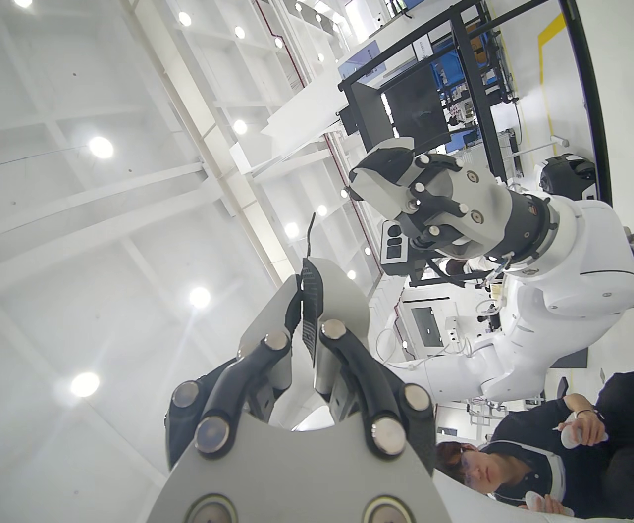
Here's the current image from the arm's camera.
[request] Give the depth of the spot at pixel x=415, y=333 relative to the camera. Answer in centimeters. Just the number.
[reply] 482.8
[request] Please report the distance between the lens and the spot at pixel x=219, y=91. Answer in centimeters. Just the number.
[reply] 316.4
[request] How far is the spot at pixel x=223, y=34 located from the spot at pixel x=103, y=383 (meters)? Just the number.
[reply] 4.494
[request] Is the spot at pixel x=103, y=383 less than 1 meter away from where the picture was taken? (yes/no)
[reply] no
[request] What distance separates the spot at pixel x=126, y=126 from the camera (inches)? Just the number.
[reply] 102.8
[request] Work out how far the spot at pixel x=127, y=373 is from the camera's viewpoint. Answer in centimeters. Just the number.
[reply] 233.3
